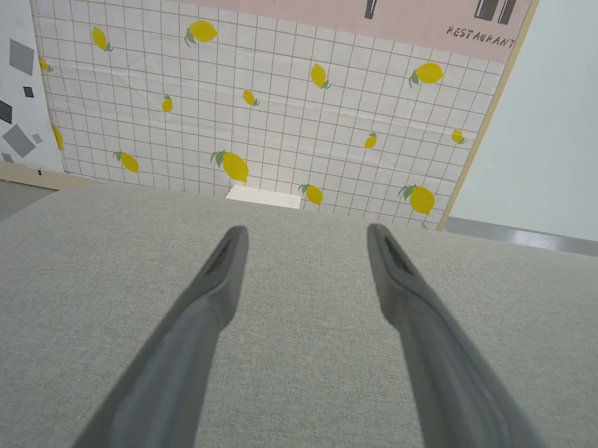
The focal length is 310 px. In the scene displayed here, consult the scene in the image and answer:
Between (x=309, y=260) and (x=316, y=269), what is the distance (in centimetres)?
1.6

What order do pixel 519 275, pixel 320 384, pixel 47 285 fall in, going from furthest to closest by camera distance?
pixel 519 275, pixel 47 285, pixel 320 384

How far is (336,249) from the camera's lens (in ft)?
1.16

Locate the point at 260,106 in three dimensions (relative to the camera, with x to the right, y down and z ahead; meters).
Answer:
(-0.107, -0.324, 0.817)

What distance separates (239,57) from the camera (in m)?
0.76

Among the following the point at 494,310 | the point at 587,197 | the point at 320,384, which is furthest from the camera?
the point at 587,197

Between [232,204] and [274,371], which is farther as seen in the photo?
[232,204]

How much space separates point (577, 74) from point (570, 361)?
103.6 cm

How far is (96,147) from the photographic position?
909 millimetres

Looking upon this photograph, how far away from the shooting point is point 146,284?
26.6 cm

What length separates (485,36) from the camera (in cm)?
70.7

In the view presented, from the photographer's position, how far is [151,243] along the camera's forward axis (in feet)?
1.03

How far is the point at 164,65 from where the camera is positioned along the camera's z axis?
0.78 meters

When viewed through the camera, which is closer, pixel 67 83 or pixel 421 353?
pixel 421 353

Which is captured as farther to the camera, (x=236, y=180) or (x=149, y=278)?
(x=236, y=180)

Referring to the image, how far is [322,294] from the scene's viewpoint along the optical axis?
28.4 cm

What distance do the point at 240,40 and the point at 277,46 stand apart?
95 mm

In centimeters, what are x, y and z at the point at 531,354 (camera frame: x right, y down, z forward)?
(20.1, 11.4, 26.0)

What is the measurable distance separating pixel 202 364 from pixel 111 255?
0.905ft

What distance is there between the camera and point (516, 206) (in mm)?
1110

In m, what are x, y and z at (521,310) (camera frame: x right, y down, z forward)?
(0.228, 0.089, 0.309)

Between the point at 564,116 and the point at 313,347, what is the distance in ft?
3.88

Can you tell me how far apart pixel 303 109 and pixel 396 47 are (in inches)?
10.89
